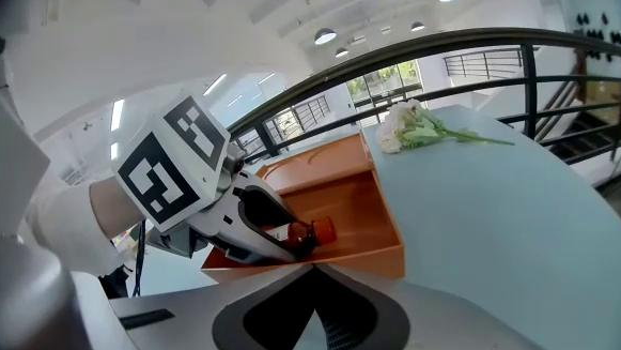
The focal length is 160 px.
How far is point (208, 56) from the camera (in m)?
2.111
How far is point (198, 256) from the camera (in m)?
0.314
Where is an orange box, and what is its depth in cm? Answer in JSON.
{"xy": [332, 180], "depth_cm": 21.7}
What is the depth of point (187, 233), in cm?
11.2
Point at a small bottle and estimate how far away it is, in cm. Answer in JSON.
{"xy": [298, 238], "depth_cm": 17.3}
